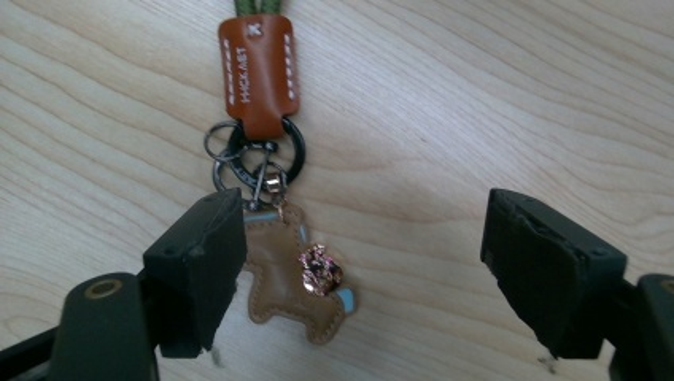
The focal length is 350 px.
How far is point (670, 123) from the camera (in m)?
0.131
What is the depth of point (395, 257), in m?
0.134
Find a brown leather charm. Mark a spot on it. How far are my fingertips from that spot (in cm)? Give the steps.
Where the fingertips would meet: pixel (363, 210), depth: about 11.2 cm
Brown leather charm: pixel (256, 35), depth: about 11.1 cm
Forward = object depth - fingertip depth = 11.1 - 11.2 = -0.1 cm
Right of the fingertips: about -3.4 cm
Down from the fingertips: about -5.6 cm
Distance = sqrt(forward^2 + right^2 + down^2) = sqrt((-0.1)^2 + (-3.4)^2 + (-5.6)^2) = 6.6 cm
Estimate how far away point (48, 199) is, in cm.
12.8
